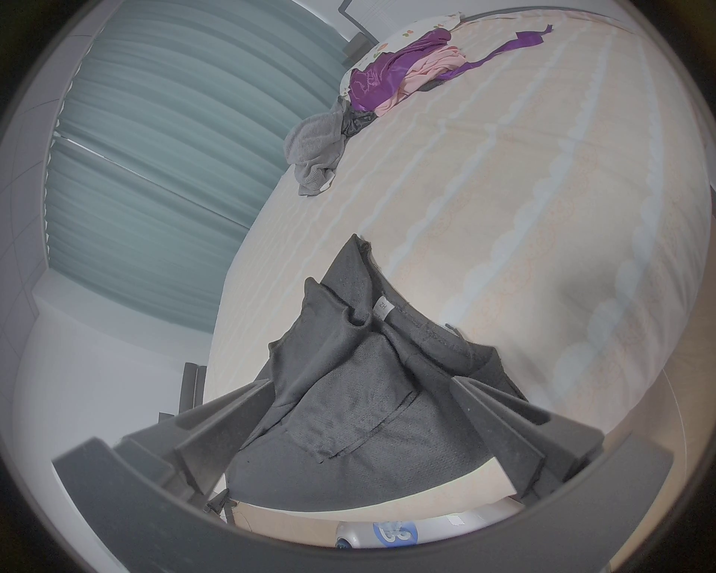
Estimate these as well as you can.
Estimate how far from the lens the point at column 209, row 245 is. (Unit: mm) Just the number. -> 1448
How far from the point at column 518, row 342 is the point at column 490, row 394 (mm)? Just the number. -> 44
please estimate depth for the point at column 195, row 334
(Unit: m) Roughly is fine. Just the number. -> 2.03
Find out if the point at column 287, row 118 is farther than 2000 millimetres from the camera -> no
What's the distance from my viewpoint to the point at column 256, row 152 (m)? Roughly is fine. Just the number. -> 1.14
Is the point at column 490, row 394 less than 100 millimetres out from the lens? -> yes
